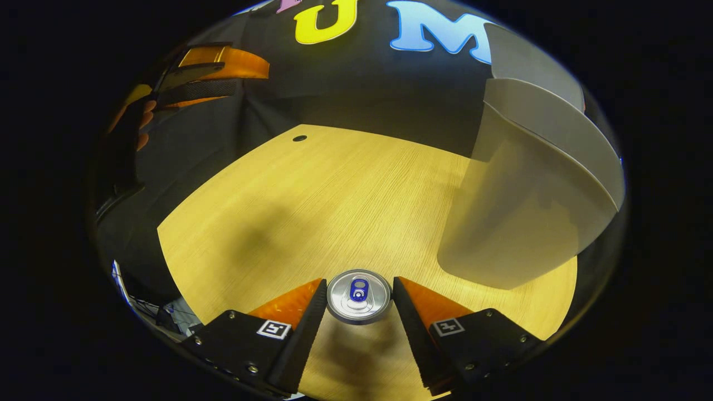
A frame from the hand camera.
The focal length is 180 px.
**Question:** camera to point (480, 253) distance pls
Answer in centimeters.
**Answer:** 15.2 centimeters

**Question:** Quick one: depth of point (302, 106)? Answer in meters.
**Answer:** 0.577 meters

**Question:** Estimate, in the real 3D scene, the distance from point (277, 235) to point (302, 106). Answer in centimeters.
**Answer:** 58.8 centimeters

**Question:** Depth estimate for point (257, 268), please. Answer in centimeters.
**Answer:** 23.0 centimeters

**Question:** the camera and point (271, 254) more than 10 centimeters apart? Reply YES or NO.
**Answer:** YES

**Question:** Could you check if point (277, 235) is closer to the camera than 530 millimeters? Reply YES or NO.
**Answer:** YES

